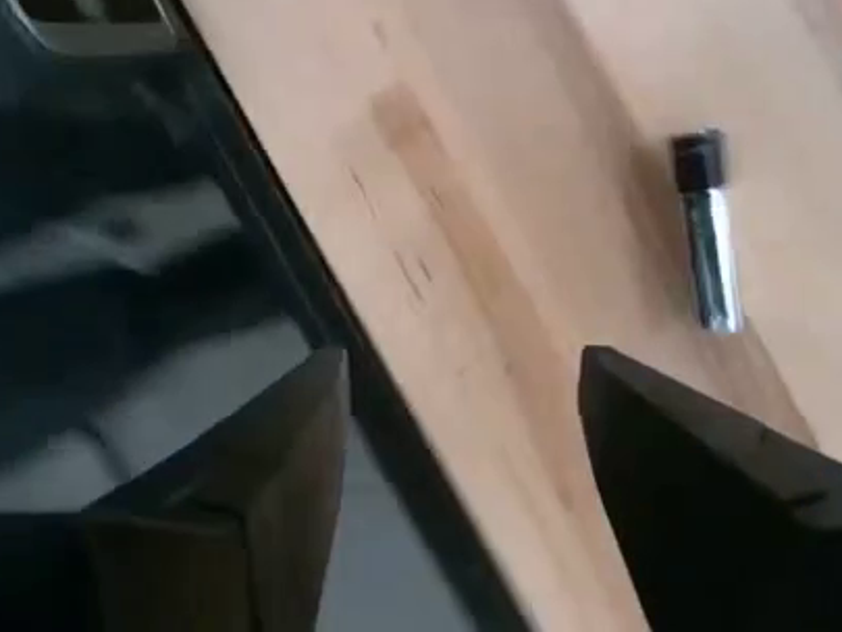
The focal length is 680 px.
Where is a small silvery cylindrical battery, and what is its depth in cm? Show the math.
Location: (705, 258)
Opposite edges: (695, 133), (722, 331)
Apparent size = sqrt((722 - 695)**2 + (331 - 133)**2) = 200 px
Physical size ~ 4.5 cm
Depth = focal length * physical size / apparent size = 680 * 4.5 / 200 = 15.3 cm
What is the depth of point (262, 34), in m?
0.193
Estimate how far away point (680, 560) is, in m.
0.075
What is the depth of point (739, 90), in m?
0.142
